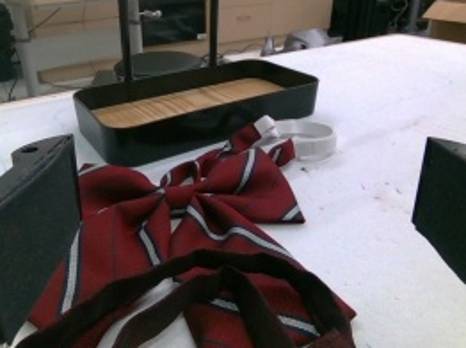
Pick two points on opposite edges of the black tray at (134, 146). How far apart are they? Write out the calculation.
Physical span ~ 19.6 cm
Edge pixels: (83, 131), (316, 90)
Span in the image = sqrt((316 - 83)**2 + (131 - 90)**2) = 237 px
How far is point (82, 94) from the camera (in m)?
0.323
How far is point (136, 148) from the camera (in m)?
0.259
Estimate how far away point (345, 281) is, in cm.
17.2
